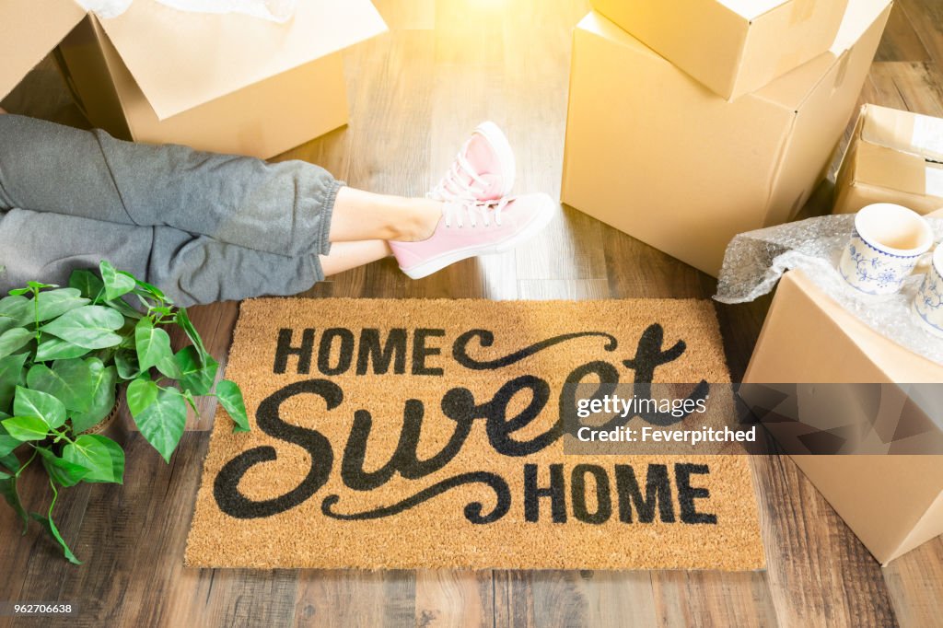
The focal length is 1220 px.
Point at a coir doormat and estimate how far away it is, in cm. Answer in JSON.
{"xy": [459, 440], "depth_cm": 165.8}
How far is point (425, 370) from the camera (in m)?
1.736
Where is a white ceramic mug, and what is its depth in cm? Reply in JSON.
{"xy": [885, 248], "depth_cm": 145.7}
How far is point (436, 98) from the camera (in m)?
2.168
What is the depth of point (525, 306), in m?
1.821
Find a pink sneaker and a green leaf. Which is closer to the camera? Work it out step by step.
Pink sneaker: pixel (476, 232), depth ≈ 176.3 cm
Green leaf: pixel (87, 326), depth ≈ 150.3 cm
Depths: 150.3 < 176.3
Closer to the camera: green leaf
